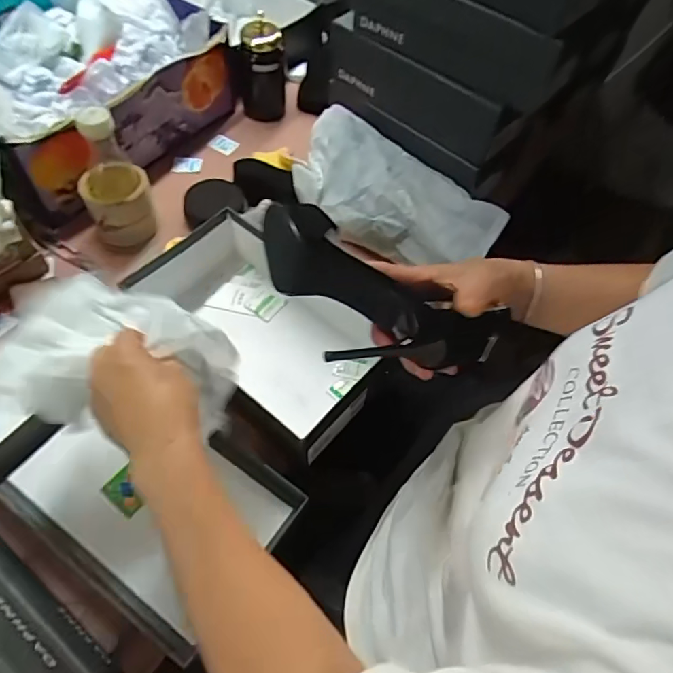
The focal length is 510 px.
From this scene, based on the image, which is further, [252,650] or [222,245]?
[222,245]

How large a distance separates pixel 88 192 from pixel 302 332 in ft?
1.099

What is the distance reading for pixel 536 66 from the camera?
616 mm

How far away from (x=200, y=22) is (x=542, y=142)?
722 mm

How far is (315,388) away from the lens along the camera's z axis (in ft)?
2.103

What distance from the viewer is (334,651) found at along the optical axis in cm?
32.4

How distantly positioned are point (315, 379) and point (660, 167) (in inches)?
43.94

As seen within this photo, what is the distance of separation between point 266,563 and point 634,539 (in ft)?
0.739

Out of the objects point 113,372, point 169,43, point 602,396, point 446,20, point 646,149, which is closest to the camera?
point 602,396

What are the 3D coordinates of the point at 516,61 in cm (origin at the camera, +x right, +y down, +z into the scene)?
(21.8, -33.2, 61.4)

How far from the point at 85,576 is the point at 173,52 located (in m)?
0.716

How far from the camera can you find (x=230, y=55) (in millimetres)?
845

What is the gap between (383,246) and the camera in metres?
0.736

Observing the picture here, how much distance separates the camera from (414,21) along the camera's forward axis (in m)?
0.664

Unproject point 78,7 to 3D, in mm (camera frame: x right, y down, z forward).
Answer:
(-403, -514, 794)

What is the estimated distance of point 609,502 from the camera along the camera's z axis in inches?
9.10

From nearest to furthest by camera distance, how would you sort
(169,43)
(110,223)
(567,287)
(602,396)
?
(602,396)
(567,287)
(110,223)
(169,43)

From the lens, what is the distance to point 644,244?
1.343 metres

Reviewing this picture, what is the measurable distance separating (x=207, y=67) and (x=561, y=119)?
726mm

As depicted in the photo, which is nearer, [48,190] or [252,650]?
[252,650]

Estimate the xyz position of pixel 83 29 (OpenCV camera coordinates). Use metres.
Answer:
(-0.395, -0.480, 0.796)

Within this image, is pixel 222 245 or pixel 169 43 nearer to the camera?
pixel 222 245

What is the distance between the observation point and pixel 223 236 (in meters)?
0.673
